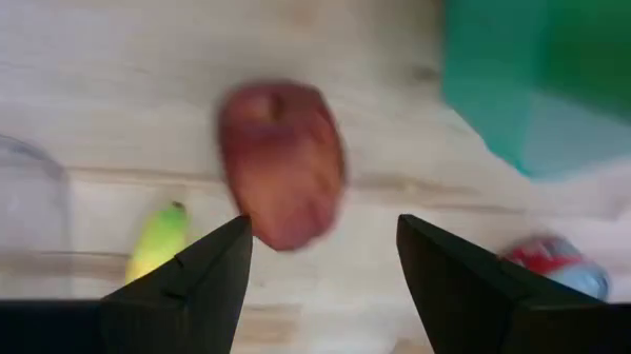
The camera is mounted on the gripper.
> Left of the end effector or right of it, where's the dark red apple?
left
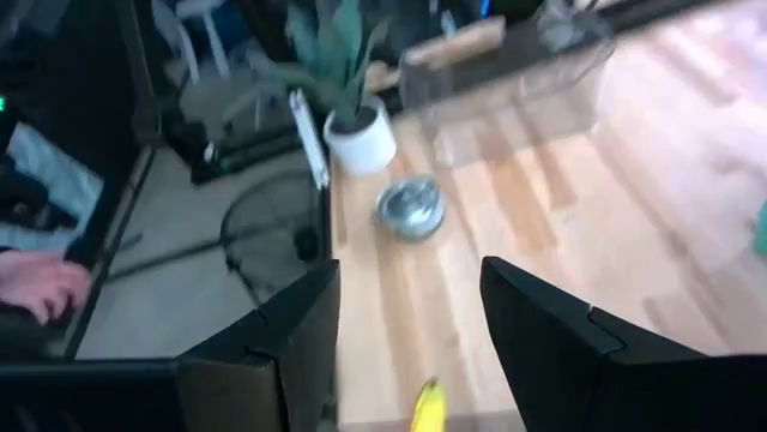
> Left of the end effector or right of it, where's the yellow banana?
right
